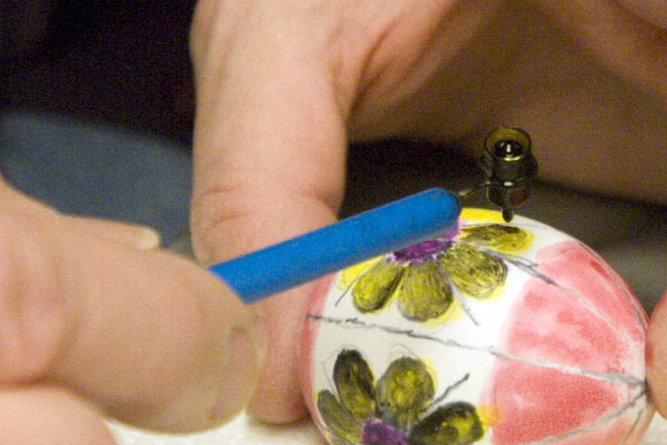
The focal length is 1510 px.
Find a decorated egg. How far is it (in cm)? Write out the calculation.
Position in the image: (479, 366)
Endpoints: (304, 366), (642, 366)
Size in pixels = 642 − 304 = 338 px
Actual size ≈ 5.6 cm
Depth = focal length × actual size / size in pixels = 1510 × 5.6 / 338 = 25.0 cm
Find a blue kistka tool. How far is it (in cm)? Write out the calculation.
Position in the image: (383, 225)
Endpoints: (232, 287), (534, 159)
Size in pixels = √((534 − 232)² + (287 − 159)²) = 328 px
Actual size ≈ 5.1 cm
Depth = focal length × actual size / size in pixels = 1510 × 5.1 / 328 = 23.5 cm
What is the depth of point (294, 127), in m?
0.30
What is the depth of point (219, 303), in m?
0.21
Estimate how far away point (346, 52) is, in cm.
31.4
